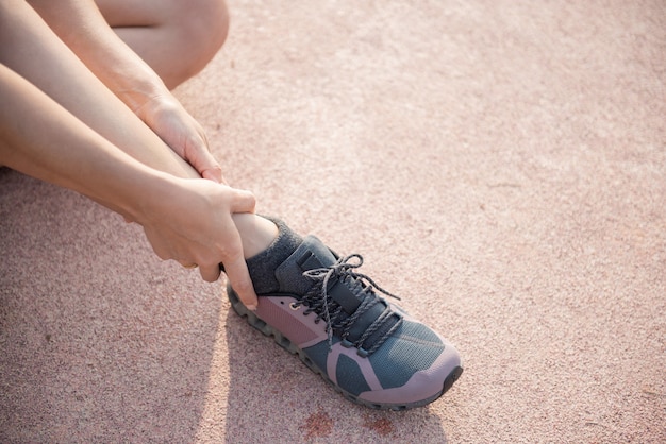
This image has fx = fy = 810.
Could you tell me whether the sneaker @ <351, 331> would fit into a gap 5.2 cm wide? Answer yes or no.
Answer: no
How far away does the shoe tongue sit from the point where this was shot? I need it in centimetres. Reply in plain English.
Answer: In this image, the depth of the shoe tongue is roughly 80.6 cm.
